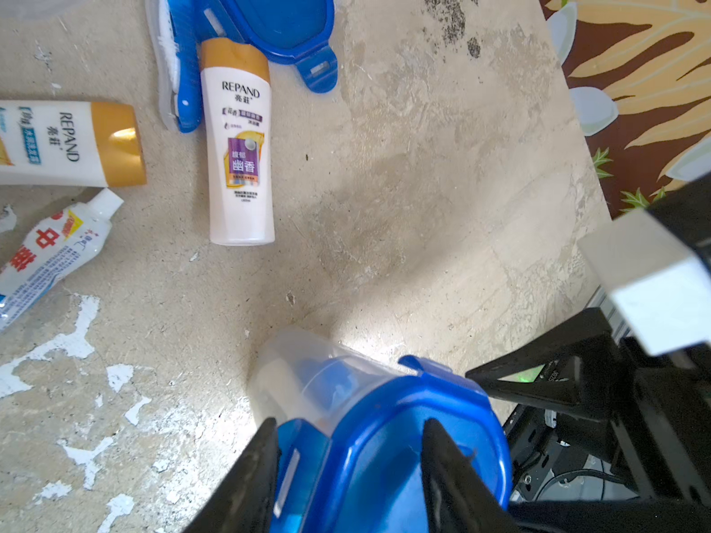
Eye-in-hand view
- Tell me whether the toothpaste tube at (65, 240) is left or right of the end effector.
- Left.
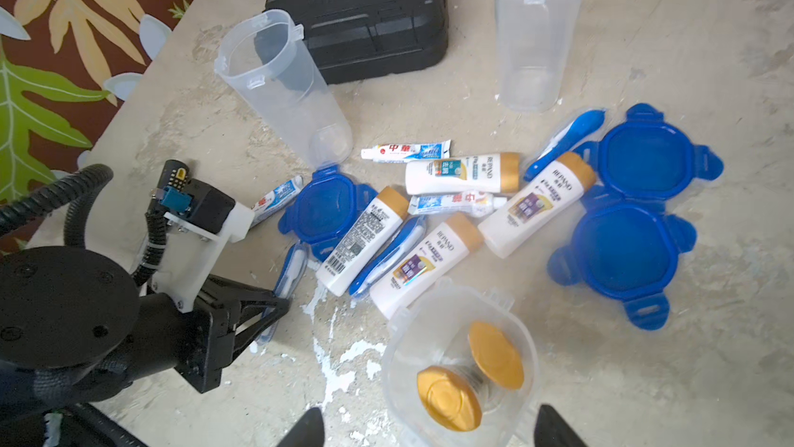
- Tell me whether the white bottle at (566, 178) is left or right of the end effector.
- Right.
